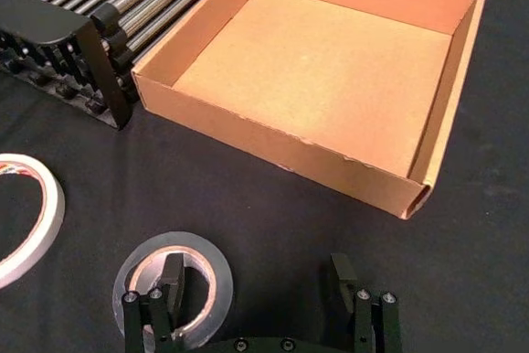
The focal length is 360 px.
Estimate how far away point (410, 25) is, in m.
0.324
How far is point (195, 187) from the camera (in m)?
0.235
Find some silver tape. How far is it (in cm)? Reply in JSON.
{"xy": [221, 265], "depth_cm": 19.0}
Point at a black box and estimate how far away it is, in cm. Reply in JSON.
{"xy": [33, 18], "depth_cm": 20.2}
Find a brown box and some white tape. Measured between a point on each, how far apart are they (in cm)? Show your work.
Brown box: at (269, 137), depth ≈ 22.2 cm
White tape: at (5, 219), depth ≈ 22.7 cm
Difference across the image ≈ 17.6 cm
Depth difference = 22.7 - 22.2 = 0.5 cm
Distance = sqrt(difference across the image^2 + depth difference^2) = sqrt(17.6^2 + 0.5^2) = 17.6 cm
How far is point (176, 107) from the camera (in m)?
0.251
